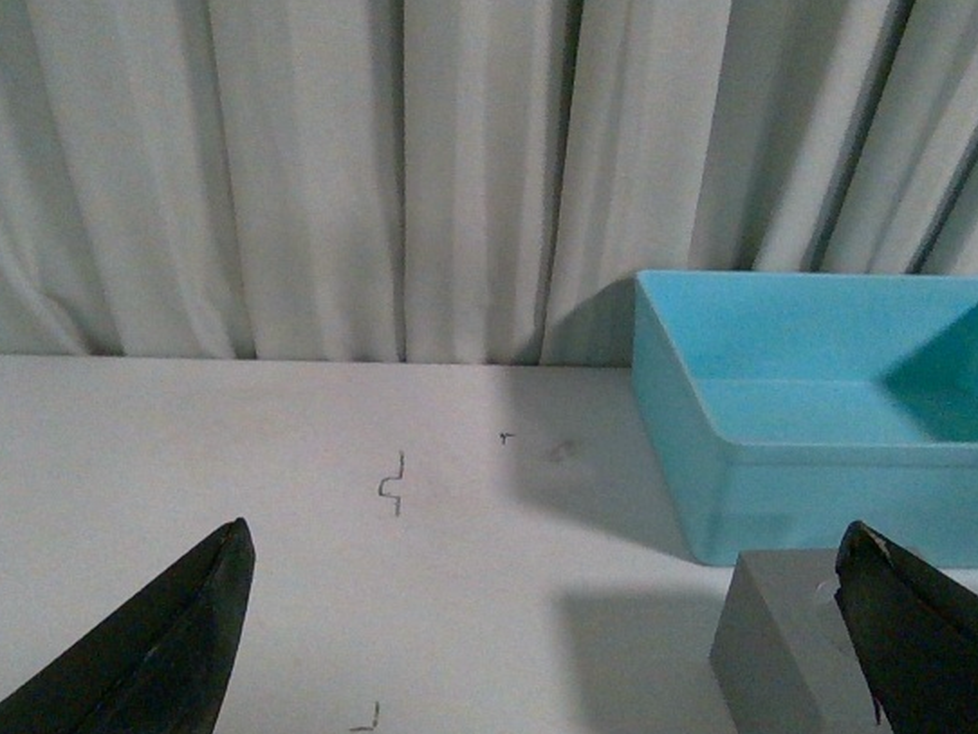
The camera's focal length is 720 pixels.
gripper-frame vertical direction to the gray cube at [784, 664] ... down
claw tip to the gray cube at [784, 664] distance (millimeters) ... 258
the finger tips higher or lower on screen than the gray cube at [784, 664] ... higher
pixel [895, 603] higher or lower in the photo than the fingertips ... lower
